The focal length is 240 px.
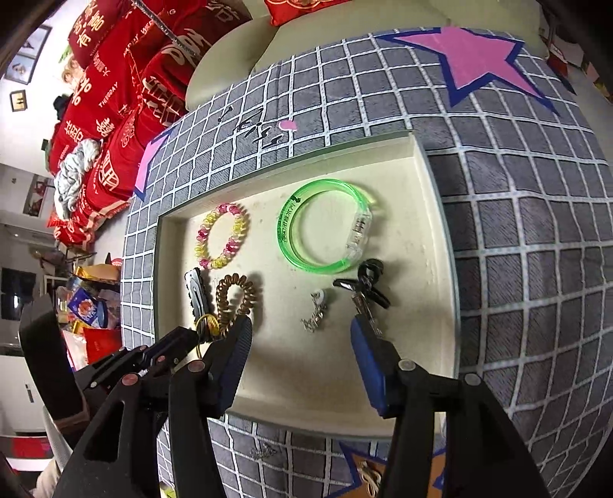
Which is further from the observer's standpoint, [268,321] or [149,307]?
[149,307]

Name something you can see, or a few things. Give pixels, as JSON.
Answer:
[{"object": "green bangle", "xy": [325, 230]}]

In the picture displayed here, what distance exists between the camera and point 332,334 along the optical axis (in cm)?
17.5

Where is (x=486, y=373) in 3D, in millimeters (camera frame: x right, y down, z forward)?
(139, 83, 119)

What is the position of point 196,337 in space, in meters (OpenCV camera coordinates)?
(-0.096, 0.070, 0.196)

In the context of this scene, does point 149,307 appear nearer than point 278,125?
No

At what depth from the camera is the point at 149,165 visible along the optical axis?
14.88 inches

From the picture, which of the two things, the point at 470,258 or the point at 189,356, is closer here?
the point at 470,258

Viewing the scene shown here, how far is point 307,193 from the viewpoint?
19.3 cm

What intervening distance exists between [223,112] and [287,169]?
20.6 centimetres

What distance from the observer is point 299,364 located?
0.183m

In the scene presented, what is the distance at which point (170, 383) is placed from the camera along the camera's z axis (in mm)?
65

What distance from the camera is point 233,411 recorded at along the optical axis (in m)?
0.174

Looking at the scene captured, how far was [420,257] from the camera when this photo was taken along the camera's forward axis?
0.155 m

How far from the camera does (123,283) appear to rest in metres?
0.351

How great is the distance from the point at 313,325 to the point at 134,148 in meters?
1.199

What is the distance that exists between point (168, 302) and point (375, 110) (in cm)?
31.2

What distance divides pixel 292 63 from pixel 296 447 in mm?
466
